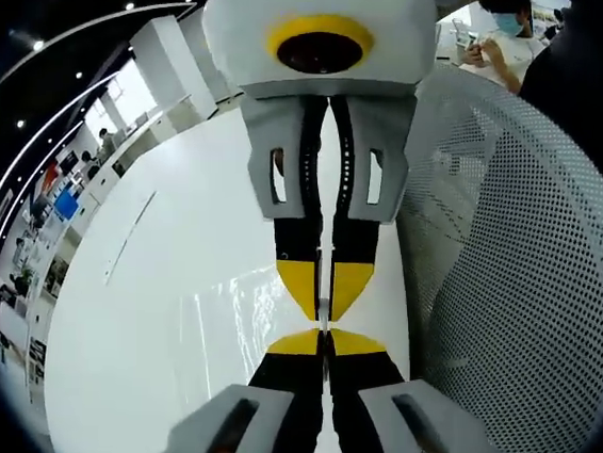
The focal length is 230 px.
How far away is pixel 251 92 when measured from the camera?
8.2cm

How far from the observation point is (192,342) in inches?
8.73

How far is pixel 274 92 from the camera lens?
8.4 cm

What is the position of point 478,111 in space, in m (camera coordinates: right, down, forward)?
(0.153, -0.102, 0.132)

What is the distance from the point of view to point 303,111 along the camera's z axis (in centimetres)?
9.4

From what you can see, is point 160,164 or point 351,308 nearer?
point 351,308

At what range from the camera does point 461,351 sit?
0.410ft

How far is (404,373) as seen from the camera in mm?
144

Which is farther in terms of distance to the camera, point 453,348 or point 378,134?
point 453,348

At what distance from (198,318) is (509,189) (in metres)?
0.338

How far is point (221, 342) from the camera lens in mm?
213

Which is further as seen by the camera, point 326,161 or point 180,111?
point 180,111

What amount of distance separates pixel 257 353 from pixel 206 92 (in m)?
4.913

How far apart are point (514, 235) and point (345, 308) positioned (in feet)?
0.420

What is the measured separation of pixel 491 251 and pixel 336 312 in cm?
12.5

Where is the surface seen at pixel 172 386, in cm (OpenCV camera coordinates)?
(-16.3, 19.2, 18.8)

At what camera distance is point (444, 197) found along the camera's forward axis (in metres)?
0.188
